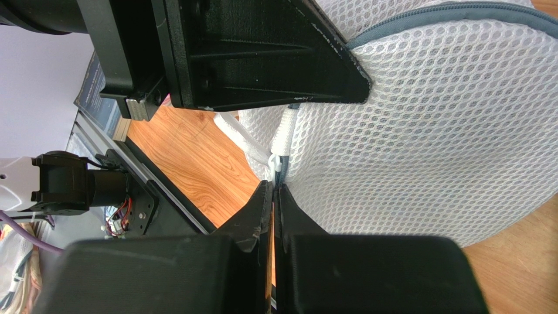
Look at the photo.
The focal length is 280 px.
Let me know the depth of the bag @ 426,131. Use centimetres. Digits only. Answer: 13.3
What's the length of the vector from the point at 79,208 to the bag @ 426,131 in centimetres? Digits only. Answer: 46.9
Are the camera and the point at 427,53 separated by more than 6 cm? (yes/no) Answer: Yes.
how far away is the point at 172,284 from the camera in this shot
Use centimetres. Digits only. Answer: 3.1
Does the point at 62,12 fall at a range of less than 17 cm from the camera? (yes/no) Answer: Yes.
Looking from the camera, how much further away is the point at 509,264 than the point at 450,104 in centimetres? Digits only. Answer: 7.9
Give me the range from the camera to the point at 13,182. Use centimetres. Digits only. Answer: 34.6
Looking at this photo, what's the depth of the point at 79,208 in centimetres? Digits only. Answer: 41.4
